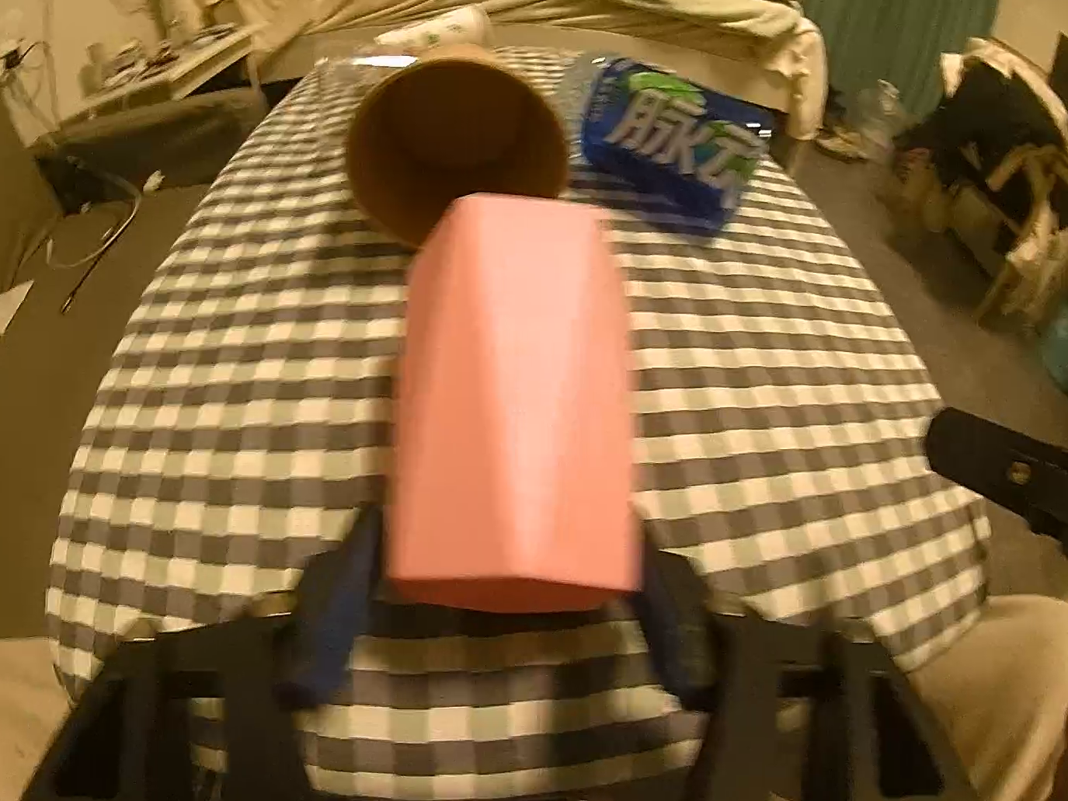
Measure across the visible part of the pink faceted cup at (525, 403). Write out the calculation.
Real size ≈ 5.2 cm
Endpoints: (394, 403), (632, 403)
Apparent size = 632 - 394 = 238 px
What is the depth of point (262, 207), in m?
0.220
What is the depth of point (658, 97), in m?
0.190
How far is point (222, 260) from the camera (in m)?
0.195
